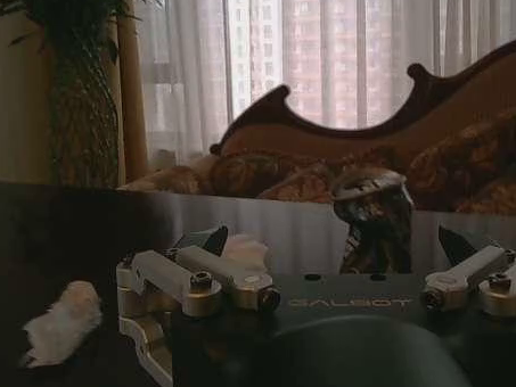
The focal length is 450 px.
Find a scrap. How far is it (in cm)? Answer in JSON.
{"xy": [62, 321], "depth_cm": 28.9}
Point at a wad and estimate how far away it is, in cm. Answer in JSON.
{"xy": [246, 250], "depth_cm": 35.5}
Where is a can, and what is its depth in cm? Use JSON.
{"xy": [374, 199], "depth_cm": 29.5}
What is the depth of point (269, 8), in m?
2.408
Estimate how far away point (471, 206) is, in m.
1.277
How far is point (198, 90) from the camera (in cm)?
260.7
